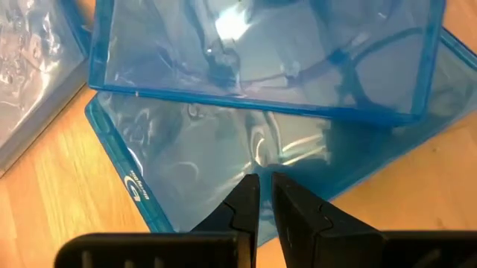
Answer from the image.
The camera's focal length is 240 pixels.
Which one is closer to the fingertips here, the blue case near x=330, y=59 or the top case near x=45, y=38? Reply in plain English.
The blue case.
